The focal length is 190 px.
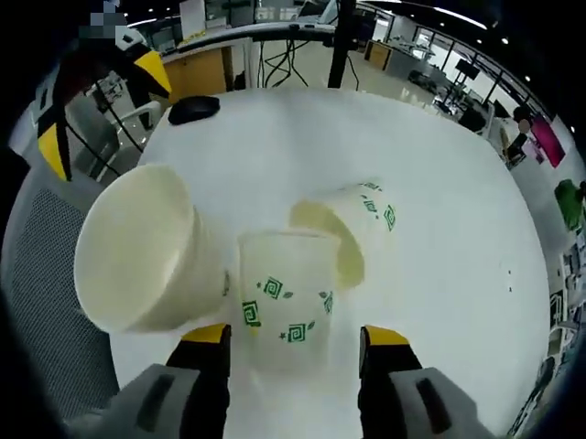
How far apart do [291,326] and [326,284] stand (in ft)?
0.105

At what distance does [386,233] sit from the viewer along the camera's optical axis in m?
0.133

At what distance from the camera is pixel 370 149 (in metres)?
0.249

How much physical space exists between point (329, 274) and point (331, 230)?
1.13 inches

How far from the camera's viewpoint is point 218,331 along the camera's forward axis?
0.303 feet

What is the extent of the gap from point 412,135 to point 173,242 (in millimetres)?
412

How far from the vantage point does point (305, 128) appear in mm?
256

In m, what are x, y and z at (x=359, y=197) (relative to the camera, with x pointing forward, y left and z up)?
(0.132, -0.047, 0.026)

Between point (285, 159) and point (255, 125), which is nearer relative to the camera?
point (285, 159)

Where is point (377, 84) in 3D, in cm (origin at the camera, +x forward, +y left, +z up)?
(217.4, -134.3, 240.4)

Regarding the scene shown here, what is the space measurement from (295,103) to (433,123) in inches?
15.17

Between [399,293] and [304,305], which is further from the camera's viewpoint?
[399,293]

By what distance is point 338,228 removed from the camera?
11.8cm

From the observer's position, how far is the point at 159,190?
0.070m

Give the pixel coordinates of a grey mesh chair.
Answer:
(47,275)

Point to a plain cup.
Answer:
(137, 247)

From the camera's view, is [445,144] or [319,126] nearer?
[319,126]

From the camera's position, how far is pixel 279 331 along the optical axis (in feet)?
0.315

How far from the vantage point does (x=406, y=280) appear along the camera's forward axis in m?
0.171
